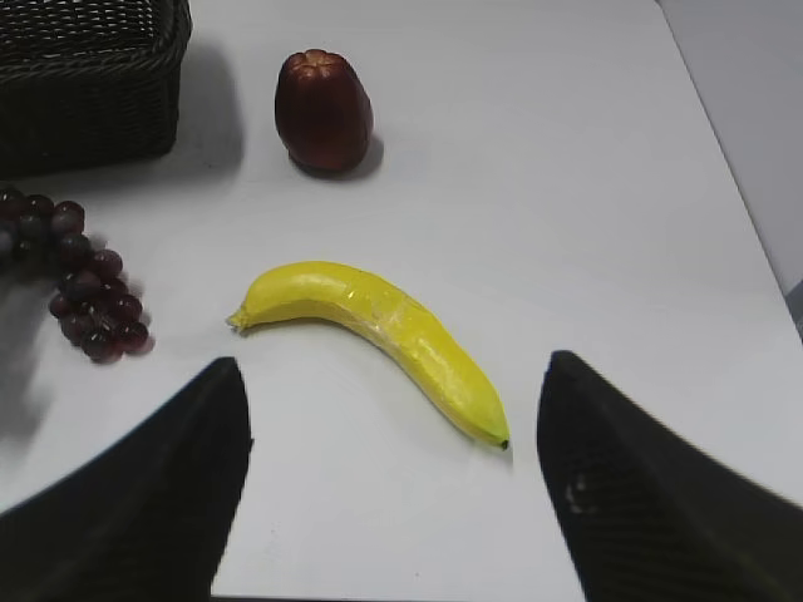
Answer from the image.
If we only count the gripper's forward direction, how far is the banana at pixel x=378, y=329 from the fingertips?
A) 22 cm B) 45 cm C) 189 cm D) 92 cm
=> A)
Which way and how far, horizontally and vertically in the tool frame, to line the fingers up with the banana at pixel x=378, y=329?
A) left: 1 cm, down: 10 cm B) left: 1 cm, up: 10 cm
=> A)
